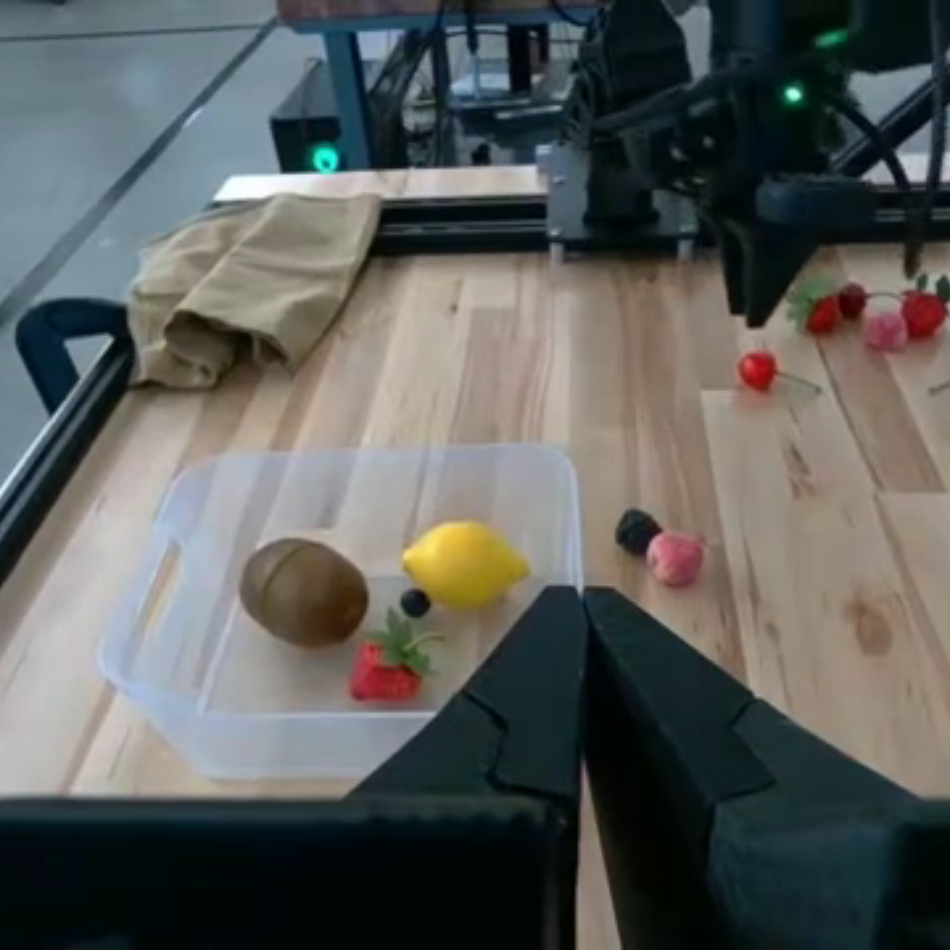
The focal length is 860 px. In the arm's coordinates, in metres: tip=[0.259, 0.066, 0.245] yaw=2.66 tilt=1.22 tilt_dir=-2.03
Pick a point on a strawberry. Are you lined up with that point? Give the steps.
Strawberry: pixel (383, 668)
Going straight down, the gripper lands: below the image
Error right in the image ≈ -0.093 m
Error up in the image ≈ 0.186 m
Image right, in the arm's axes = (cos(yaw), sin(yaw)) = (cos(2.66), sin(2.66)) = (-0.886, 0.463)
Image up, in the arm's axes = (-sin(yaw), cos(yaw)) = (-0.463, -0.886)
Move = error right × image right + error up × image up = -0.093 × (-0.886, 0.463) + 0.186 × (-0.463, -0.886) = (-0.004, -0.208) m
Goal = tip + move = (0.259, 0.066) + (-0.004, -0.208) = (0.255, -0.142) m
Length of the move = √((-0.004)² + (-0.208)²) = 0.208 m
Lined up (within 0.02 m)? 0.208 ≥ 0.02, so no
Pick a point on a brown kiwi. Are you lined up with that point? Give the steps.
Brown kiwi: pixel (302, 587)
Going straight down, the gripper lands: below the image
Error right in the image ≈ -0.128 m
Error up in the image ≈ 0.205 m
Image right, in the arm's axes = (cos(yaw), sin(yaw)) = (cos(2.66), sin(2.66)) = (-0.886, 0.463)
Image up, in the arm's axes = (-sin(yaw), cos(yaw)) = (-0.463, -0.886)
Move = error right × image right + error up × image up = -0.128 × (-0.886, 0.463) + 0.205 × (-0.463, -0.886) = (0.018, -0.241) m
Goal = tip + move = (0.259, 0.066) + (0.018, -0.241) = (0.277, -0.175) m
Length of the move = √(0.018² + (-0.241)²) = 0.242 m
Lined up (within 0.02 m)? 0.242 ≥ 0.02, so no
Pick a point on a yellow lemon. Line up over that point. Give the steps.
Yellow lemon: pixel (463, 560)
Going straight down, the gripper lands: below the image
Error right in the image ≈ -0.052 m
Error up in the image ≈ 0.228 m
Image right, in the arm's axes = (cos(yaw), sin(yaw)) = (cos(2.66), sin(2.66)) = (-0.886, 0.463)
Image up, in the arm's axes = (-sin(yaw), cos(yaw)) = (-0.463, -0.886)
Move = error right × image right + error up × image up = -0.052 × (-0.886, 0.463) + 0.228 × (-0.463, -0.886) = (-0.059, -0.226) m
Goal = tip + move = (0.259, 0.066) + (-0.059, -0.226) = (0.200, -0.160) m
Length of the move = √((-0.059)² + (-0.226)²) = 0.234 m
Lined up to begin with (within 0.02 m)? 0.234 ≥ 0.02, so no
